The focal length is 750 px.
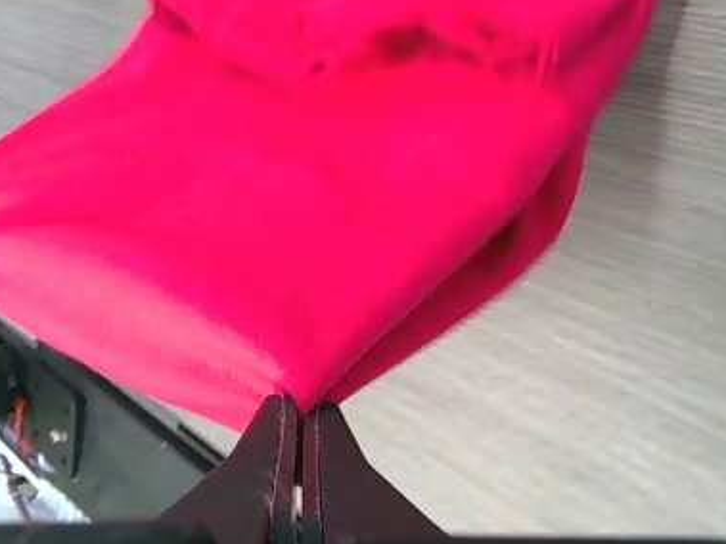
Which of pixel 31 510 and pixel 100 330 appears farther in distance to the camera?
pixel 31 510

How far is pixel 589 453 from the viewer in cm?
25.9

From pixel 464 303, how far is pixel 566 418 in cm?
6.6

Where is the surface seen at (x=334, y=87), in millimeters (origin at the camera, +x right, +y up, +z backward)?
(-10, 65, -267)

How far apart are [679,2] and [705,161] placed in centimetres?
4.6

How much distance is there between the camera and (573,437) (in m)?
0.262

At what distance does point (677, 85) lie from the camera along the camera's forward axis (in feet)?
0.745

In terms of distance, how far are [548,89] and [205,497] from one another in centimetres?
18.0

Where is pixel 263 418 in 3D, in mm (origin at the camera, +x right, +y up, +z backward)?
(-16, -24, -121)

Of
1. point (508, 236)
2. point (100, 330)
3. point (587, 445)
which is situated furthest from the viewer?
point (587, 445)

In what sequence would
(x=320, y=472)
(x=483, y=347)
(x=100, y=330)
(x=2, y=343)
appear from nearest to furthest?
(x=320, y=472)
(x=100, y=330)
(x=483, y=347)
(x=2, y=343)

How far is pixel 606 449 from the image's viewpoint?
255 mm

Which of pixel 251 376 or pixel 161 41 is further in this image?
pixel 161 41

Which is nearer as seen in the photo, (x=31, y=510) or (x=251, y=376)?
(x=251, y=376)

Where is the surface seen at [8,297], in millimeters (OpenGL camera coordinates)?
(-122, -9, -251)

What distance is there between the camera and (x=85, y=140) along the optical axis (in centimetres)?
27.1

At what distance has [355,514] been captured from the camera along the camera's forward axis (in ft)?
0.272

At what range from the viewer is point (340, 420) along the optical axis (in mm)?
121

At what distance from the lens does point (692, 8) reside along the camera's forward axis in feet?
0.729

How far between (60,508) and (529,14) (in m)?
0.473

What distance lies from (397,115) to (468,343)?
0.091 meters

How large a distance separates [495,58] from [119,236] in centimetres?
12.8

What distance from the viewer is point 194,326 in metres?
0.182
